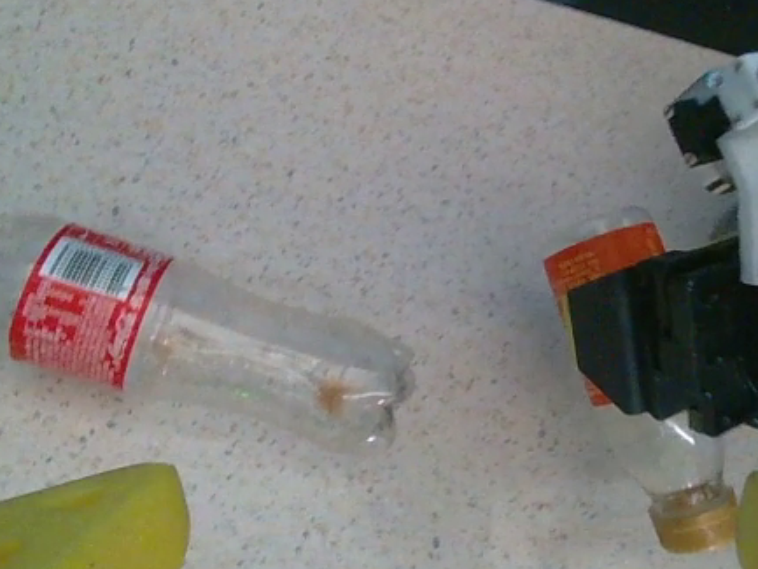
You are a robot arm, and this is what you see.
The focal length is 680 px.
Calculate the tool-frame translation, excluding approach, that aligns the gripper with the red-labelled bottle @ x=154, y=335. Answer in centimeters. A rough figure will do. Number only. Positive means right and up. (-12, -8)
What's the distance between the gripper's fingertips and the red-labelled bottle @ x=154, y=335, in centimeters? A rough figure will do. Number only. 22
